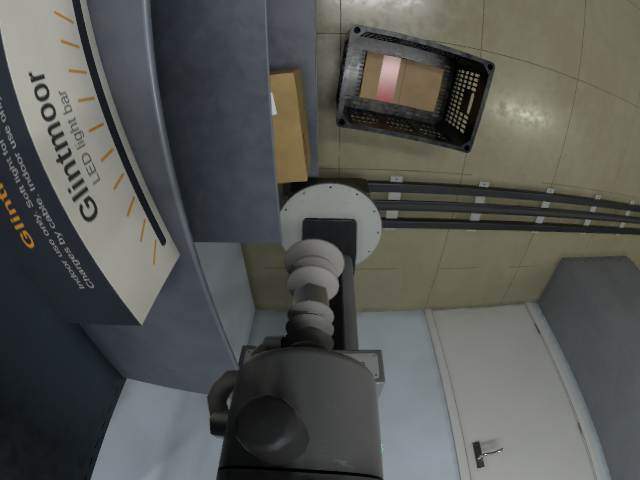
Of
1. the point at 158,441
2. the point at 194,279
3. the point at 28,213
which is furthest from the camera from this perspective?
the point at 158,441

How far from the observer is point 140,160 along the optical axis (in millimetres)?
215

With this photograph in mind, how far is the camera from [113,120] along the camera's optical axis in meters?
0.185

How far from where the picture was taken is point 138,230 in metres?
0.214

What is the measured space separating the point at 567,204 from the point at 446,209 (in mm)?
854

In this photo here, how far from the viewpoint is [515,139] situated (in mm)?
1189

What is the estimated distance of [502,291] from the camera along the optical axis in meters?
1.789

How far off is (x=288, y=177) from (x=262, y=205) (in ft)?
0.796

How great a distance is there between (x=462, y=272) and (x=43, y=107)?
1905mm

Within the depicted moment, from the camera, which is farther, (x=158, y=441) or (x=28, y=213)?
(x=158, y=441)

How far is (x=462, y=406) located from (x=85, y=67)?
5.942ft

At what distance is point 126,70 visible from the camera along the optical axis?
6.69 inches

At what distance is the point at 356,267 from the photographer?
1.681 metres

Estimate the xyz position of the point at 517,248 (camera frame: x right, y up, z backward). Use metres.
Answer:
(1.209, -0.052, -1.571)

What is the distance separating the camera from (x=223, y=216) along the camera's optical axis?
0.790 meters

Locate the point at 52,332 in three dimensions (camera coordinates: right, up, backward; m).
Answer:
(-0.405, -0.140, -0.313)

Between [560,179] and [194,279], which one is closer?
[194,279]

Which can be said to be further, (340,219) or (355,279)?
(355,279)

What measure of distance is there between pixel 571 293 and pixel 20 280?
2404 millimetres

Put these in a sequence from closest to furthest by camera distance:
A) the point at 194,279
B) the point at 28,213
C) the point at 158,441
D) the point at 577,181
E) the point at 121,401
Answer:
the point at 28,213 → the point at 194,279 → the point at 121,401 → the point at 158,441 → the point at 577,181

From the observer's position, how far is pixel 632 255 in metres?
1.577

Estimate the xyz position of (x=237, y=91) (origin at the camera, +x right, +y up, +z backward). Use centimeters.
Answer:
(-18.3, 32.9, -59.5)

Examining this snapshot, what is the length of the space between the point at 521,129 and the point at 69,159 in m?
1.592
